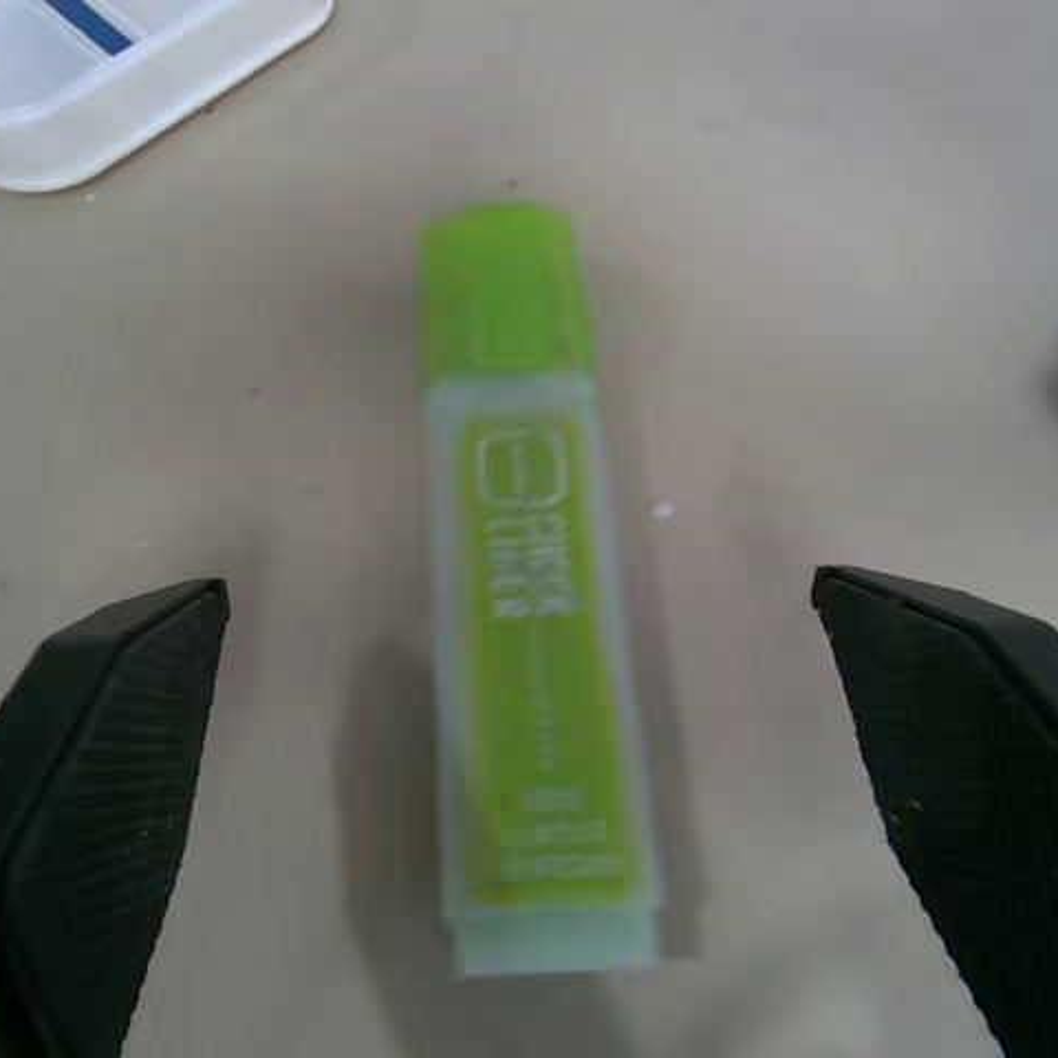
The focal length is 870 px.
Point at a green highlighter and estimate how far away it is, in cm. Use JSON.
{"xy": [549, 882], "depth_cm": 9.2}
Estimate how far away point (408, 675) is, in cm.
11.8
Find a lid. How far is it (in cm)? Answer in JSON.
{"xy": [505, 314], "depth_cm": 12.3}
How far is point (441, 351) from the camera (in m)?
0.12
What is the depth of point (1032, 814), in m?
0.07
